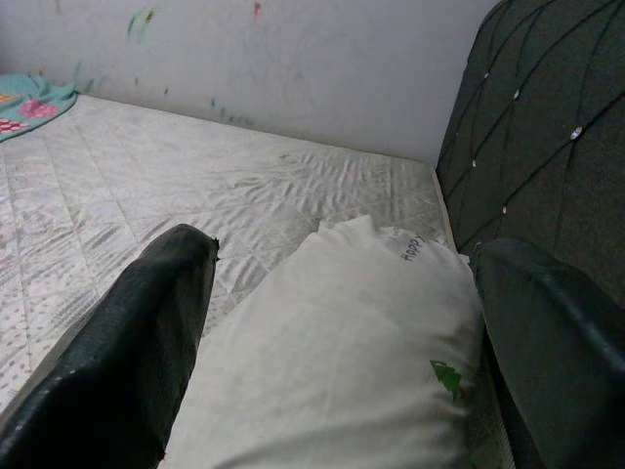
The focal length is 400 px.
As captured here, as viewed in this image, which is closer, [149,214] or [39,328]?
[39,328]

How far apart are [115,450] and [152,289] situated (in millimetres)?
25

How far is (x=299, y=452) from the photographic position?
318 millimetres

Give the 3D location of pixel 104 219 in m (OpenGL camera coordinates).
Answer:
(-0.425, 0.022, -0.815)

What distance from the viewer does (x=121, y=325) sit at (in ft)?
0.200

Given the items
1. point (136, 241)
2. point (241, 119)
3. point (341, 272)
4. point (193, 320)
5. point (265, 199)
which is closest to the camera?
point (193, 320)

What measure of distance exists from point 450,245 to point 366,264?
0.437 m

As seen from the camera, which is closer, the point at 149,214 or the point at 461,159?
the point at 149,214

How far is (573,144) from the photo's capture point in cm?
51.1

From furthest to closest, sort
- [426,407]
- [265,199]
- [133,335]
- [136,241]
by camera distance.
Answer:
1. [265,199]
2. [136,241]
3. [426,407]
4. [133,335]

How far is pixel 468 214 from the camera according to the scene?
34.29 inches

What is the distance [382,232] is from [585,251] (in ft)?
0.928

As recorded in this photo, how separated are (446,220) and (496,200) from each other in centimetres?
28.2

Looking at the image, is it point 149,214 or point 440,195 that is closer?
point 149,214

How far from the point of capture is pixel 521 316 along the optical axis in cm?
8.1

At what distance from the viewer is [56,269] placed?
67.2 cm

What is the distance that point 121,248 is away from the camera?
74.2 centimetres

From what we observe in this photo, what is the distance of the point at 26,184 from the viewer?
0.893 meters

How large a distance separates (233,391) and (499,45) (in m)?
0.922

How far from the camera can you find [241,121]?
4.701ft

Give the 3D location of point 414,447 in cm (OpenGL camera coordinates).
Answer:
(8.7, -18.6, -34.2)

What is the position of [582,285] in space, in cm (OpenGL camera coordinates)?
(4.8, -1.0, -7.2)

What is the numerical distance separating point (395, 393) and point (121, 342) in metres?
0.359
